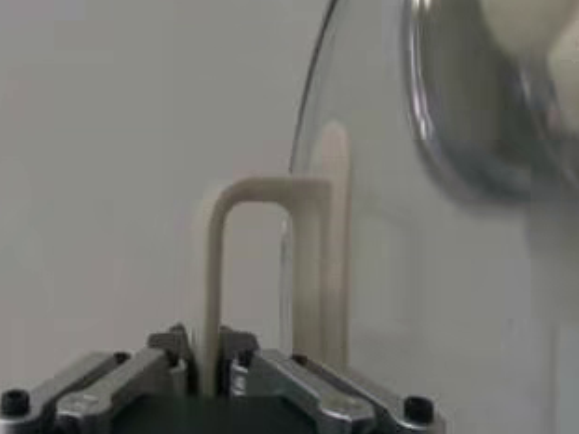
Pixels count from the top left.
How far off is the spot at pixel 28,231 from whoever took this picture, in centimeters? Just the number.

48.9

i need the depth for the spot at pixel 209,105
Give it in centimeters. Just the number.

52.2

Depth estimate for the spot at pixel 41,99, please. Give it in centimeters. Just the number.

49.9

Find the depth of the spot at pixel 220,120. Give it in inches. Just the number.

20.6

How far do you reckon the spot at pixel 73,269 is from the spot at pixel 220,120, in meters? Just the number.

0.178

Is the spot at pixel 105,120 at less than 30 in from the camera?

yes

